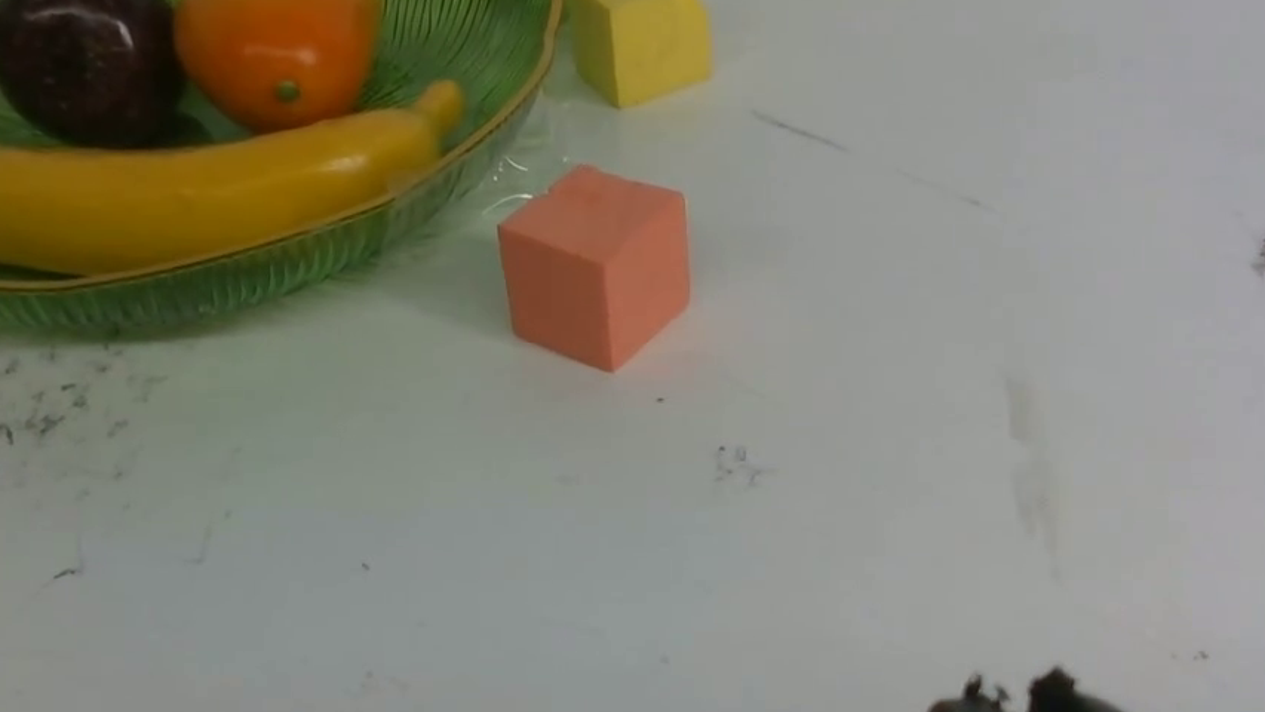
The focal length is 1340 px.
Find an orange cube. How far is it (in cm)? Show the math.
Position in the image: (595, 266)
Endpoints: (499, 240), (689, 294)
Size in the image = √((689 − 499)² + (294 − 240)²) = 198 px
True size ≈ 5.3 cm
Depth = focal length × true size / size in the image = 1340 × 5.3 / 198 = 35.9 cm
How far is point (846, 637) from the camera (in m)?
0.276
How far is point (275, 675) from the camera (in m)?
0.293
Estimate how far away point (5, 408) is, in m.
0.380
